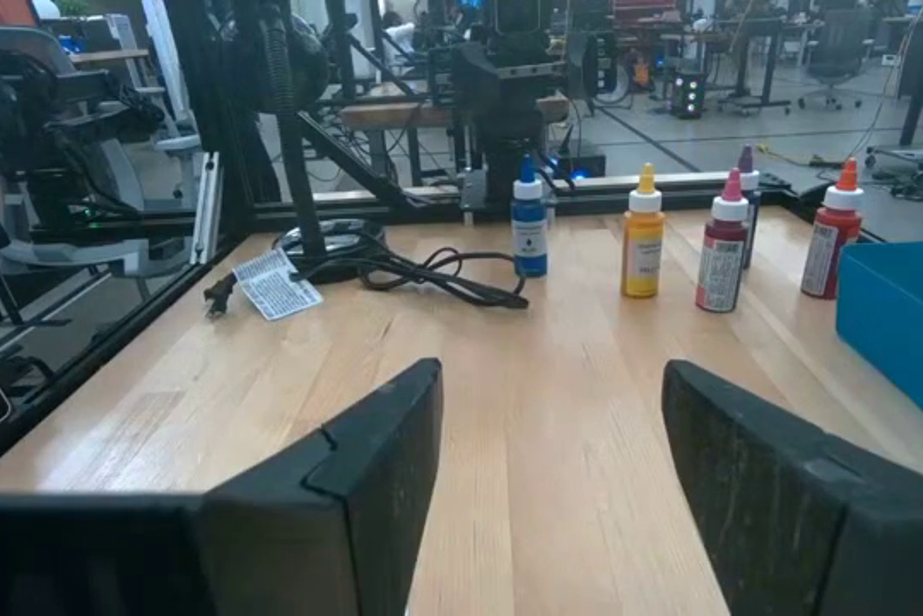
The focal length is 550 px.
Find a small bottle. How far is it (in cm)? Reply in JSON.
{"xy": [838, 221], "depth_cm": 45.3}
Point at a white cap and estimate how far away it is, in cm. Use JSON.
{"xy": [728, 211], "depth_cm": 44.0}
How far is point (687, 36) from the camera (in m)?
3.700
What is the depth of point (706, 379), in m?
0.094
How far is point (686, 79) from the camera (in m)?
3.769
